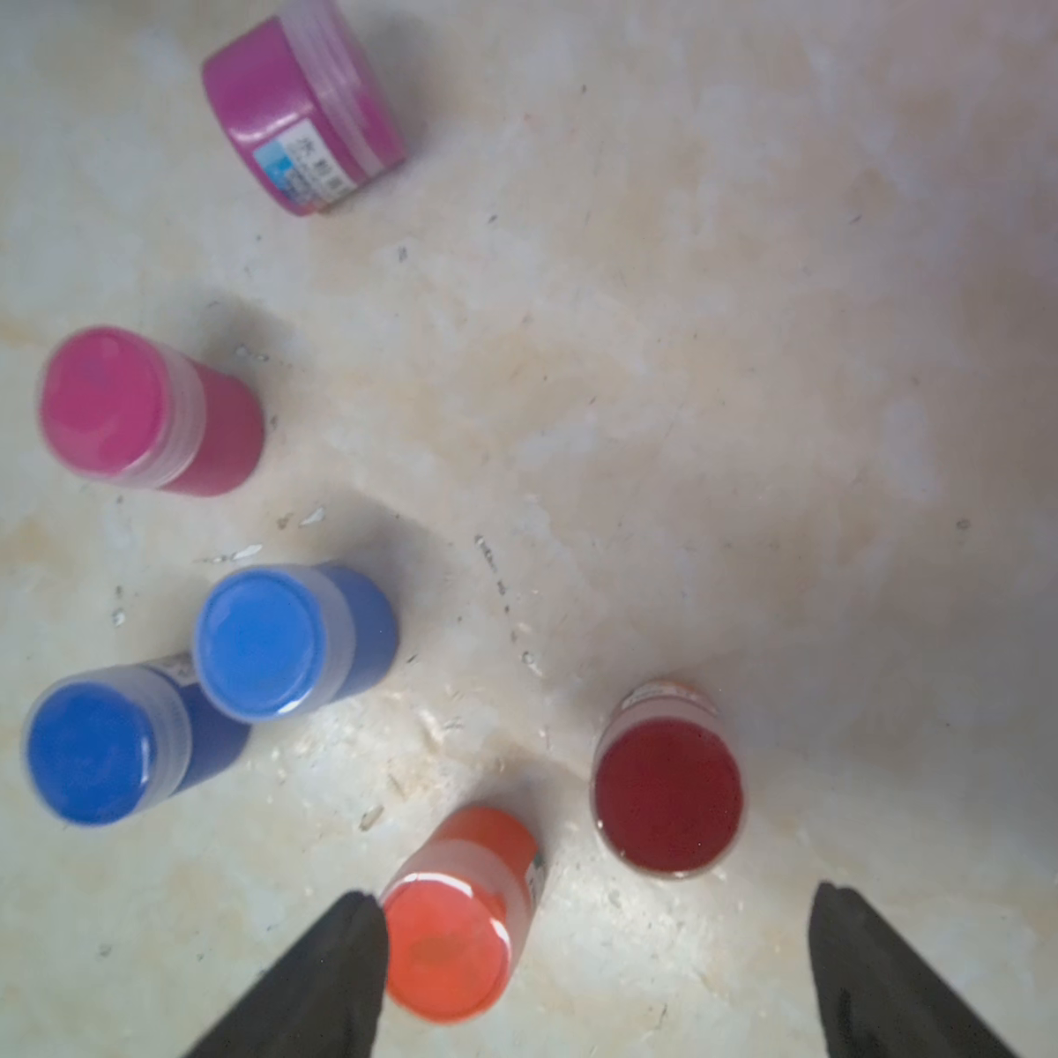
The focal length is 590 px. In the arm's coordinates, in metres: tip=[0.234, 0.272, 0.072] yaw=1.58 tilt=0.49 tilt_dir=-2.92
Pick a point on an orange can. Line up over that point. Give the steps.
Orange can: at (462, 894)
Spot straight below the gripper: (617, 832)
Offset right in the image ≈ -0.033 m
Offset up in the image ≈ -0.014 m
Image right, in the arm's axes = (cos(yaw), sin(yaw)) = (cos(1.58), sin(1.58)) = (-0.009, 1.000)
Image up, in the arm's axes = (-sin(yaw), cos(yaw)) = (-1.000, -0.009)
Move = offset right * image right + offset up * image up = -0.033 * (-0.009, 1.000) + (-0.014) * (-1.000, -0.009) = (0.014, -0.033) m
New position = tip + move = (0.234, 0.272) + (0.014, -0.033) = (0.248, 0.239) m
Distance to move = sqrt(0.014^2 + (-0.033)^2) = 0.036 m
Lined up before moving (within 0.02 m)? 0.036 >= 0.02, so no
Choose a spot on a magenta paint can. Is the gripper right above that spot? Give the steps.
Magenta paint can: at (291, 85)
Spot straight below the gripper: (617, 832)
Offset right in the image ≈ -0.074 m
Offset up in the image ≈ 0.149 m
Image right, in the arm's axes = (cos(yaw), sin(yaw)) = (cos(1.58), sin(1.58)) = (-0.009, 1.000)
Image up, in the arm's axes = (-sin(yaw), cos(yaw)) = (-1.000, -0.009)
Move = offset right * image right + offset up * image up = -0.074 * (-0.009, 1.000) + 0.149 * (-1.000, -0.009) = (-0.148, -0.075) m
New position = tip + move = (0.234, 0.272) + (-0.148, -0.075) = (0.086, 0.197) m
Distance to move = sqrt((-0.148)^2 + (-0.075)^2) = 0.166 m
Lined up (within 0.02 m)? 0.166 >= 0.02, so no
